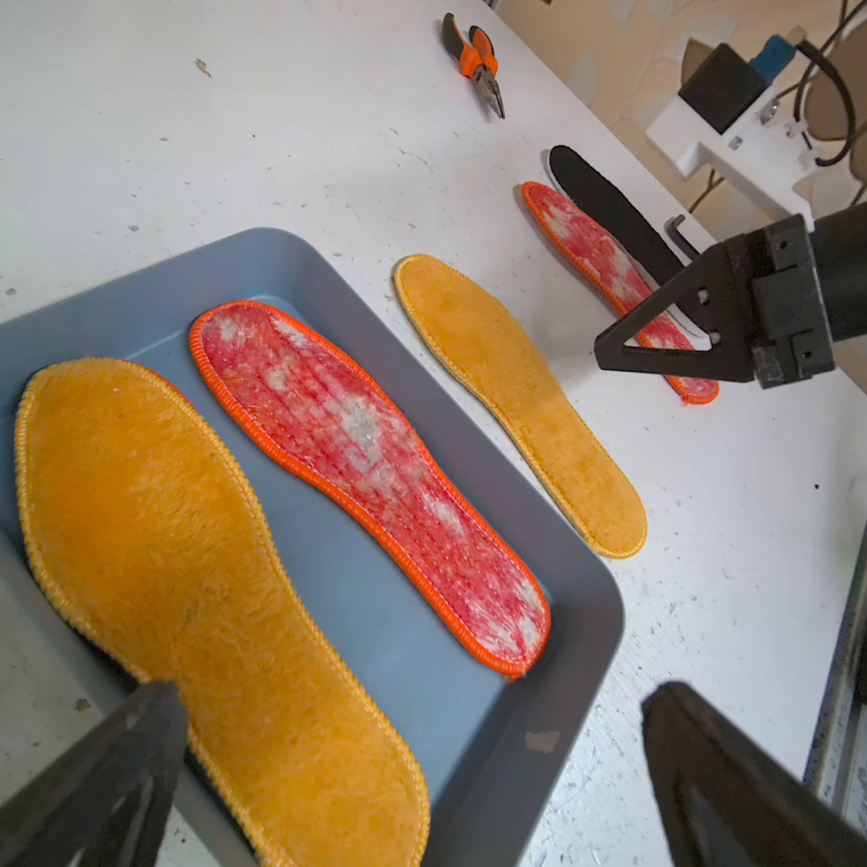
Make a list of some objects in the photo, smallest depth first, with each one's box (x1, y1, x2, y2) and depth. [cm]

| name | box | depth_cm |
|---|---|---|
| yellow shoe insole | [16, 359, 429, 867] | 19.1 |
| red shoe insole | [190, 301, 550, 676] | 25.3 |
| yellow shoe insole | [394, 256, 648, 558] | 33.6 |
| orange pliers | [441, 13, 505, 119] | 49.6 |

